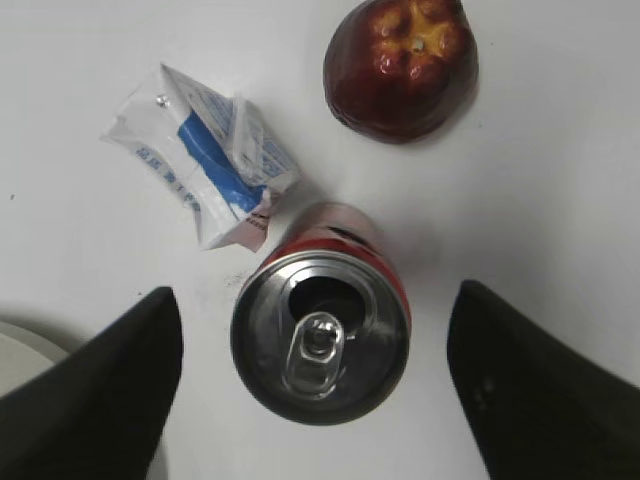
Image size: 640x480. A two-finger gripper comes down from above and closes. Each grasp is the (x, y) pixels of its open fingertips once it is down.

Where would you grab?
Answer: [[156, 213], [260, 103]]

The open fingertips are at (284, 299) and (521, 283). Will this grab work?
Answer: No

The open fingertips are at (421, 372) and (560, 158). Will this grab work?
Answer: No

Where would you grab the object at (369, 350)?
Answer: [[216, 290], [431, 322]]

